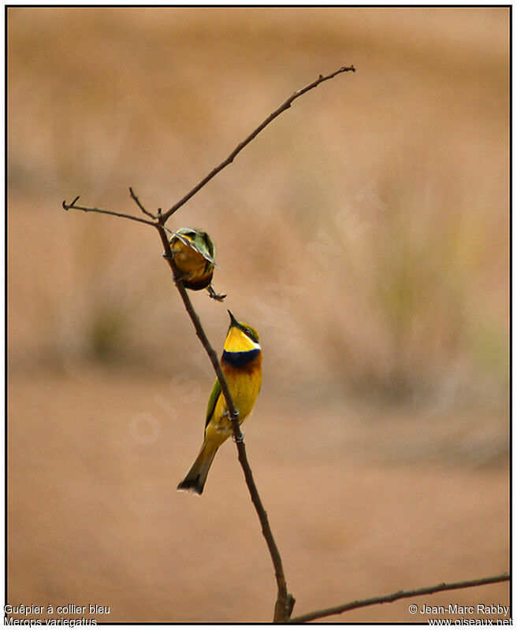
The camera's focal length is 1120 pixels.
How wide is the small side twig seen at (396,597) from the gripper's point of view?
5 mm or so.
In this image, is the yellow-throated bird seen at (240,393) narrower than 69 mm?
yes
Tell me how far into the scene the small side twig seen at (396,597) sits, measured from the camera.
Looks like 910 mm.
Depth to the yellow-throated bird seen at (240,393), please.
Depth: 976 mm.
Determine the distance from the yellow-throated bird seen at (240,393) to the small side twig seen at (396,597).
That's roughly 216 mm.
